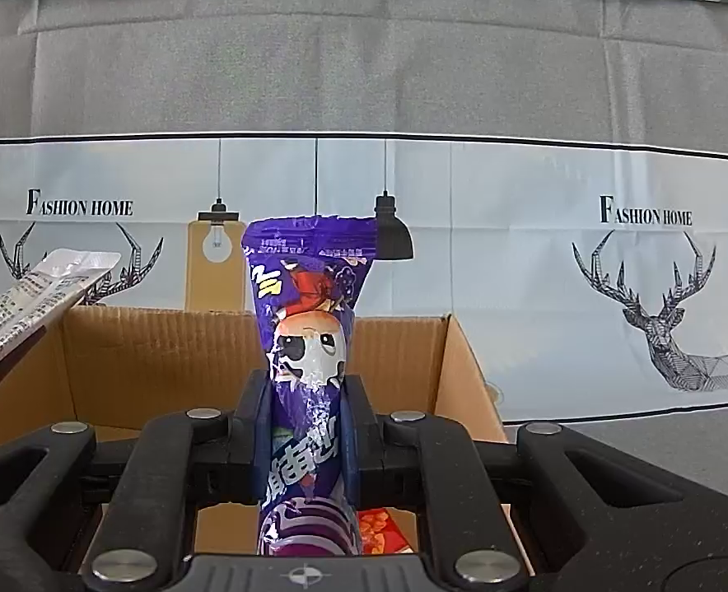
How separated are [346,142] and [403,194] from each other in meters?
0.078

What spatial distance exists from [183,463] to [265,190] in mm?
540

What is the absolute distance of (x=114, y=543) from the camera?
0.061m

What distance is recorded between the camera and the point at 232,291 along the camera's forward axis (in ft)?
1.962

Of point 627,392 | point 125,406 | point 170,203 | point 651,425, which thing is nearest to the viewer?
point 125,406

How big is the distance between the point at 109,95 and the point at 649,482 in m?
0.635

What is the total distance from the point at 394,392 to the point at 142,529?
361 mm

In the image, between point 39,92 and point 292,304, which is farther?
point 39,92

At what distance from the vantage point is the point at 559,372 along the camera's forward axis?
0.581 metres

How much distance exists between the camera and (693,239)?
62.9 centimetres

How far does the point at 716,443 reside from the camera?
1.514 feet

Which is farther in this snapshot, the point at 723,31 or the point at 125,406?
the point at 723,31

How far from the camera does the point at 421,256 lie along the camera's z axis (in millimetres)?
611

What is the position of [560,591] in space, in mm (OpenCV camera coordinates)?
(20, 30, 56)

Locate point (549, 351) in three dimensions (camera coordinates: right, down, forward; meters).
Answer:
(0.186, 0.057, 0.597)

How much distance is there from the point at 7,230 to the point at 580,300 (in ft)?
2.023

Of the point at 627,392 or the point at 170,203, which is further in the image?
the point at 170,203

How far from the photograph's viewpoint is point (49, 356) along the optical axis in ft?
1.236

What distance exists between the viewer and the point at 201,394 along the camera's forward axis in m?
0.415

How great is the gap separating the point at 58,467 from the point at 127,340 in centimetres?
33.9

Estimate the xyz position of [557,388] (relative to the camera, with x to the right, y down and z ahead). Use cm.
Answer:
(18.5, 8.9, 56.6)

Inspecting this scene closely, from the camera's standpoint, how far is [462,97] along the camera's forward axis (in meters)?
0.601

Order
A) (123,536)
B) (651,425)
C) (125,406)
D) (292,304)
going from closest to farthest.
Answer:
(123,536)
(292,304)
(125,406)
(651,425)
